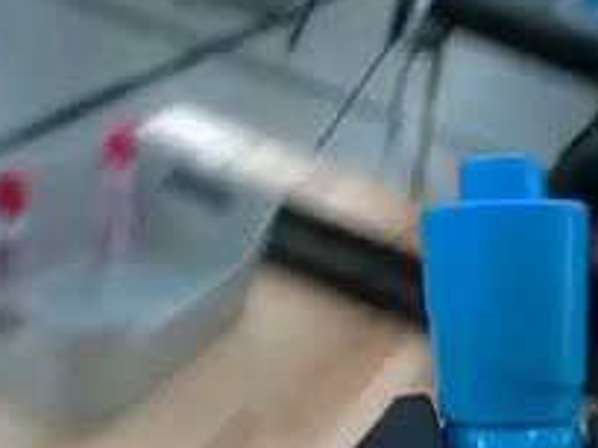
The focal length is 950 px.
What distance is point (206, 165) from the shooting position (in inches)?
27.22

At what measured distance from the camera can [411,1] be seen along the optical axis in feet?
3.29

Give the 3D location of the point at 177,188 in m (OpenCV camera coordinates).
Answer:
(-0.082, -0.024, 0.690)

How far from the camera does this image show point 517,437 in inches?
3.64

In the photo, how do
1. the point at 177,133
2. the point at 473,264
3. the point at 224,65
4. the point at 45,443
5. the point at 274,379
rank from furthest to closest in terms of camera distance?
the point at 224,65 > the point at 177,133 > the point at 274,379 > the point at 45,443 > the point at 473,264

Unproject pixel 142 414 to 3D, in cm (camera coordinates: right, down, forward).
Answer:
(-8.9, 11.1, 56.4)

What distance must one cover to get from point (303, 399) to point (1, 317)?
18.3 cm

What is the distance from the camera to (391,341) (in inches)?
26.01

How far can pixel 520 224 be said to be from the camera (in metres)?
0.10

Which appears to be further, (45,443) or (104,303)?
(104,303)

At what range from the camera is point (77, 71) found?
2.95 m

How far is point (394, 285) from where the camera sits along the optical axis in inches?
27.35

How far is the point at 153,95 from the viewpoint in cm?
289.5

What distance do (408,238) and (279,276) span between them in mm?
119

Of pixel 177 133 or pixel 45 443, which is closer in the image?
pixel 45 443

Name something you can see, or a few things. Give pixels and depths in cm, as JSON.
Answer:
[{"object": "blue capped plastic marker", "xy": [502, 437], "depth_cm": 9.3}]

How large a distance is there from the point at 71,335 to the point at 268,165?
0.35 m

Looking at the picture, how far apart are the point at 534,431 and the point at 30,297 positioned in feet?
1.86
